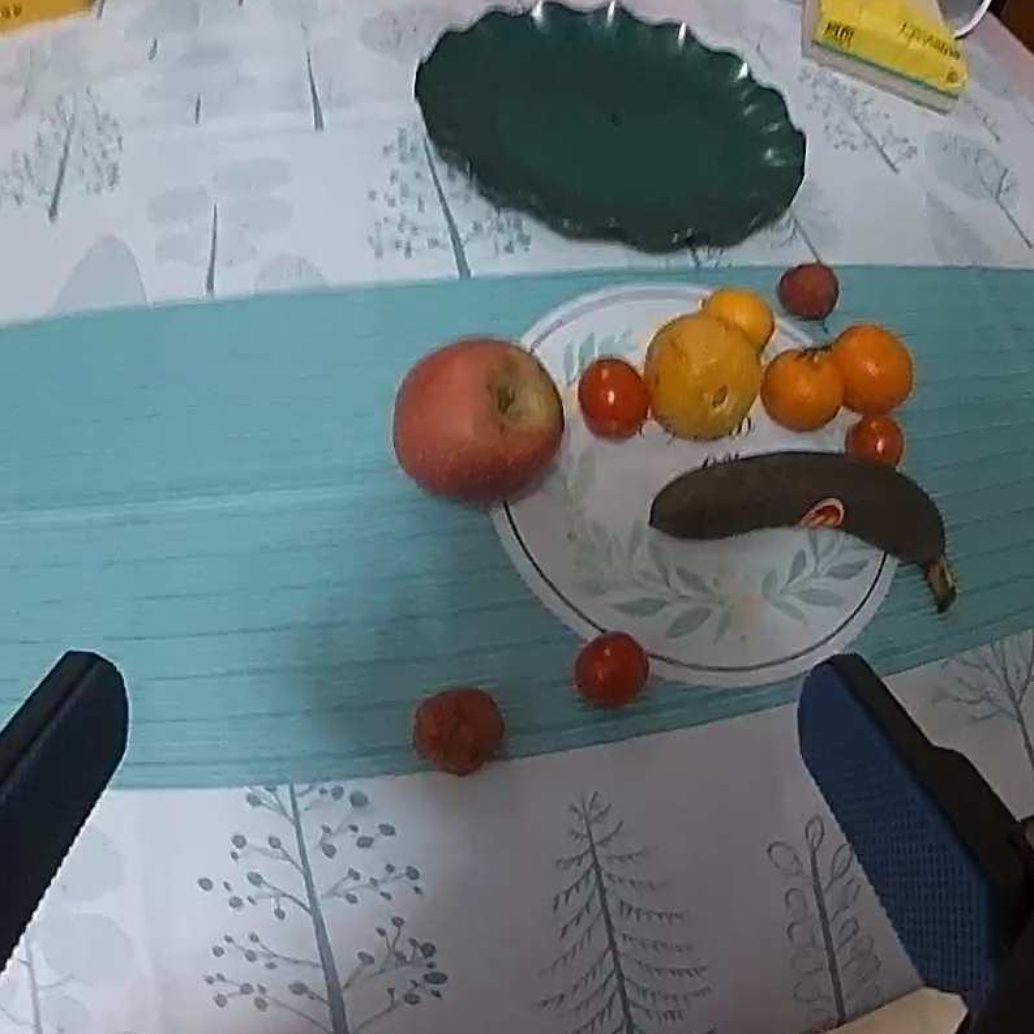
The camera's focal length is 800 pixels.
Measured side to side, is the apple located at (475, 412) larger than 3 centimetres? Yes
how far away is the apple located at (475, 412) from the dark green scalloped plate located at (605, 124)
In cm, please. 27.3
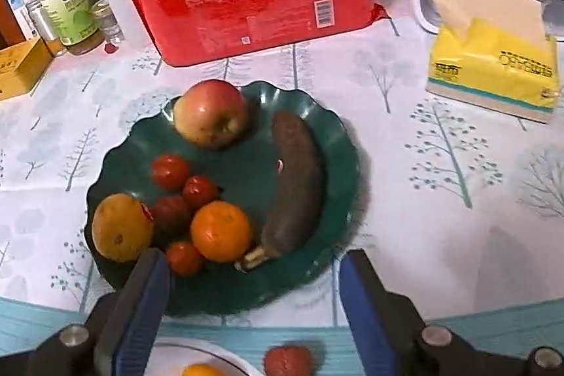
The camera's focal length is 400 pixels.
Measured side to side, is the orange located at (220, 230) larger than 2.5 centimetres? Yes
